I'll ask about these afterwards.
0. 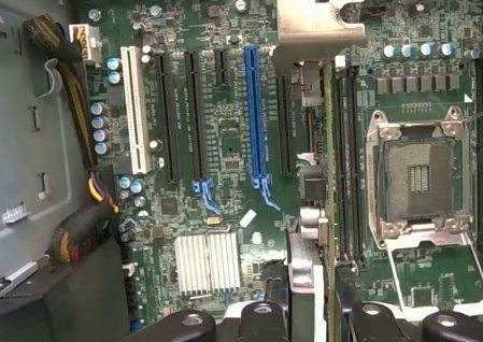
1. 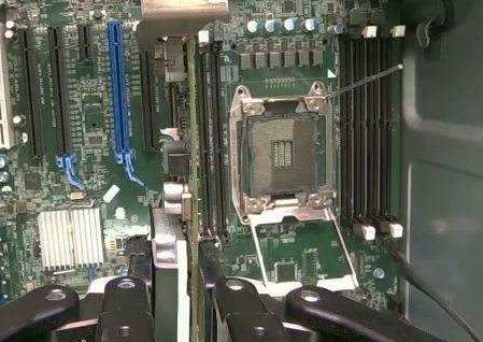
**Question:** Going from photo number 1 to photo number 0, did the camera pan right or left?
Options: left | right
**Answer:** left

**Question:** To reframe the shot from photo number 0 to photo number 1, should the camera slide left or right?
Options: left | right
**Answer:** right

